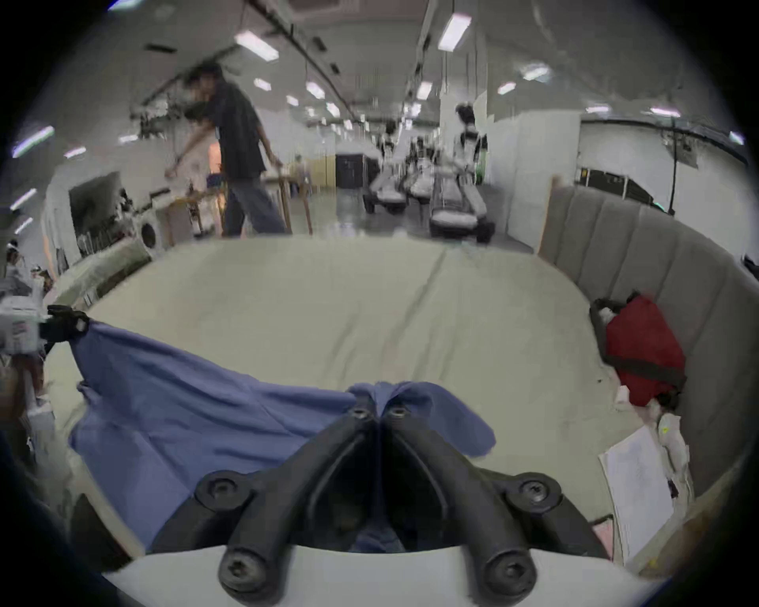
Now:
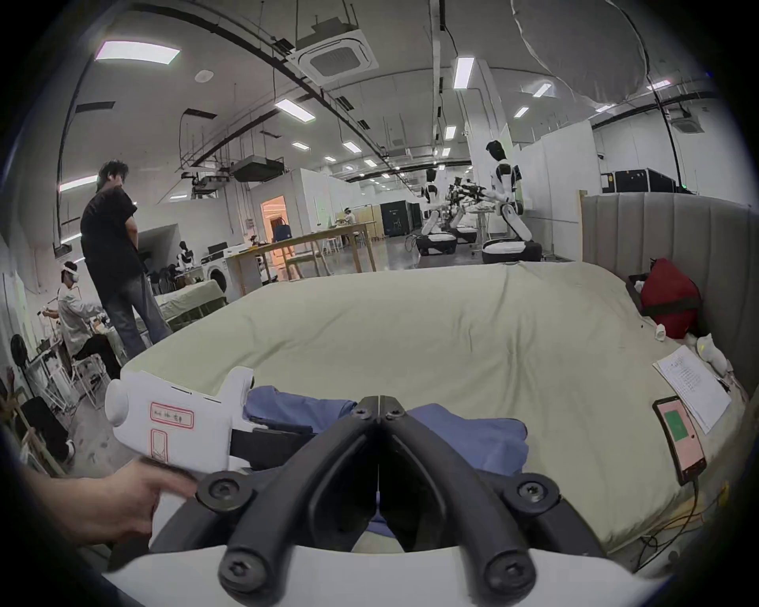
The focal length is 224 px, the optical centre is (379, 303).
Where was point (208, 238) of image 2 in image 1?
[150, 184]
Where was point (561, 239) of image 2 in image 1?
[519, 221]
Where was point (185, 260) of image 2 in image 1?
[124, 209]
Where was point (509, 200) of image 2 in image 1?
[469, 169]
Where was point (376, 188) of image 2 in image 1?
[337, 136]
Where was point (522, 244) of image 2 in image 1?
[474, 220]
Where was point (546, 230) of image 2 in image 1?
[503, 207]
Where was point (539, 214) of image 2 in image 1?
[499, 190]
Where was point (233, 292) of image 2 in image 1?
[160, 249]
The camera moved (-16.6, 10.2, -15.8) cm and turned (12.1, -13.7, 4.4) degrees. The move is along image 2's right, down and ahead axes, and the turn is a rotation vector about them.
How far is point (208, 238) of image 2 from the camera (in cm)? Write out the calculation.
In image 1: (150, 184)
Lens distortion: too large to triangulate
Estimated depth ~ 593.2 cm
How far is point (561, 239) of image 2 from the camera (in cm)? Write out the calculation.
In image 1: (519, 221)
Lens distortion: too large to triangulate
Estimated depth ~ 231.5 cm
